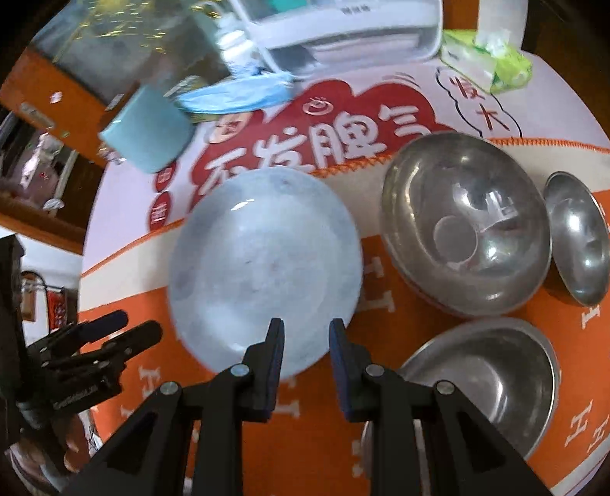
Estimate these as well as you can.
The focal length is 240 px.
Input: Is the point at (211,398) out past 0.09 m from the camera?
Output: no
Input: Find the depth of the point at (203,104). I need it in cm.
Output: About 27.4 cm.
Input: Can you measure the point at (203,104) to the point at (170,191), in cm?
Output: 13.6 cm
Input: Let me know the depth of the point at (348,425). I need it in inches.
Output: It's roughly 5.8 in from the lens.
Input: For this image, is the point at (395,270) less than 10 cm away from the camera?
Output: no
